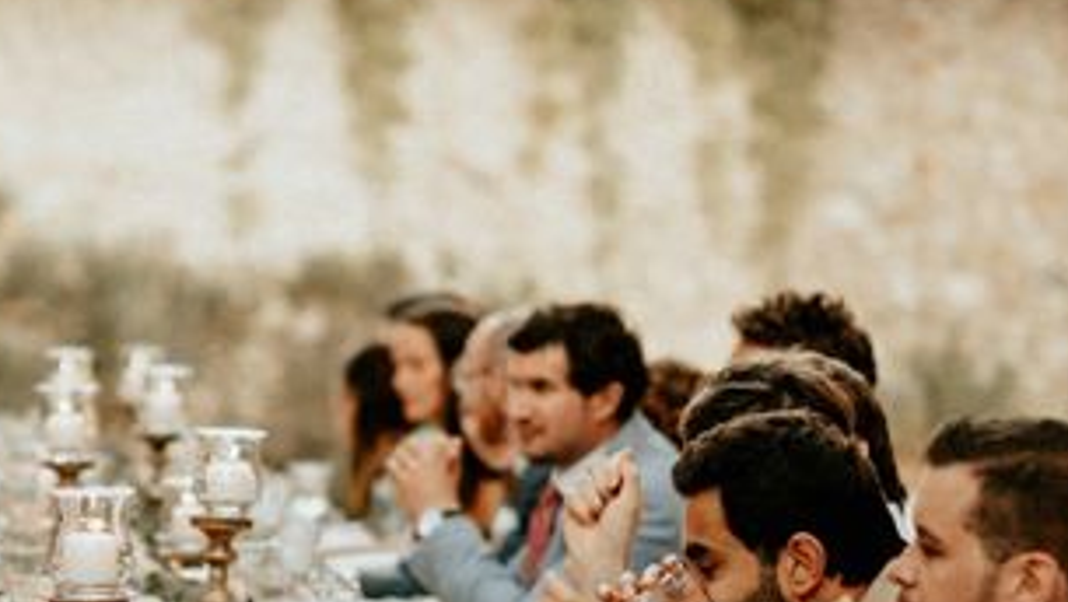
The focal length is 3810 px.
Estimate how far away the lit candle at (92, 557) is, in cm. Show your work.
Edges: (52, 560), (123, 560)
Real size ≈ 8.4 cm
Size in pixels = 123 - 52 = 71 px
Depth = focal length * real size / size in pixels = 3810 * 8.4 / 71 = 450.8 cm
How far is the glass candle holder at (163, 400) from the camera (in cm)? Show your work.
Edges: (165, 360), (160, 440)
Real size ≈ 18.6 cm
Size in pixels = sqrt((165 - 160)^2 + (440 - 360)^2) = 80 px
Depth = focal length * real size / size in pixels = 3810 * 18.6 / 80 = 885.8 cm
